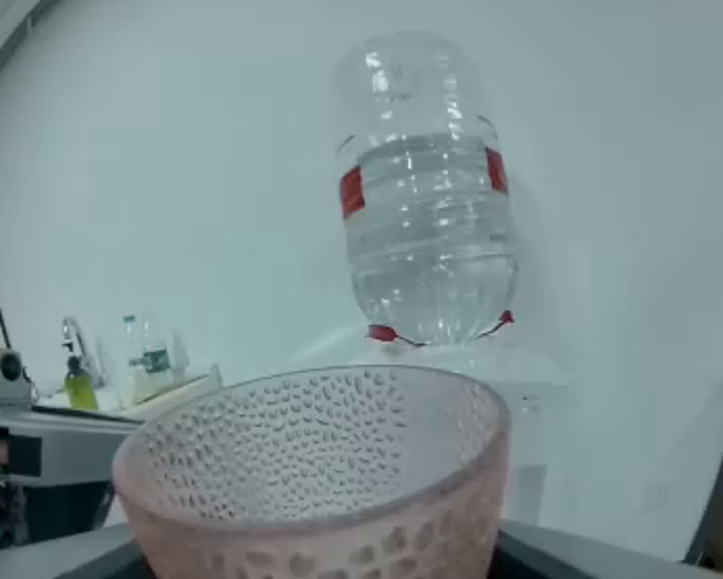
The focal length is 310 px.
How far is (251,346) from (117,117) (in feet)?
2.920

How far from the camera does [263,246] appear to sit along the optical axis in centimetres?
74.3

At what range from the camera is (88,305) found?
877 millimetres

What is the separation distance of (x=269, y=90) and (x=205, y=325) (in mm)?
628

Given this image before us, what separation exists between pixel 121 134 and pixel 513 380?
1.209 m

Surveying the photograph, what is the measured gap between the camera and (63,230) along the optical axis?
0.895 metres

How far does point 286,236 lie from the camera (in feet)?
2.400

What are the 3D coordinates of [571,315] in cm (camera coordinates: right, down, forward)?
(43.6, 3.8, 60.1)

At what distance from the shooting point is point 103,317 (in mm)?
864

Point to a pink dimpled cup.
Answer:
(313, 517)

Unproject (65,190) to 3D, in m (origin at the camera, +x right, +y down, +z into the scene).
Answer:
(-1.064, -0.430, 0.886)

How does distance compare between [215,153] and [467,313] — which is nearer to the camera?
[467,313]

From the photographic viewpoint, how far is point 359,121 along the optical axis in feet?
1.300

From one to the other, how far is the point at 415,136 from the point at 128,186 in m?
0.903

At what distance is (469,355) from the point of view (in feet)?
1.290

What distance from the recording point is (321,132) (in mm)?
709

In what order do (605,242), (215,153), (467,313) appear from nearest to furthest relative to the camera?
(467,313)
(605,242)
(215,153)

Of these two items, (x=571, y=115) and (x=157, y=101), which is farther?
(x=157, y=101)
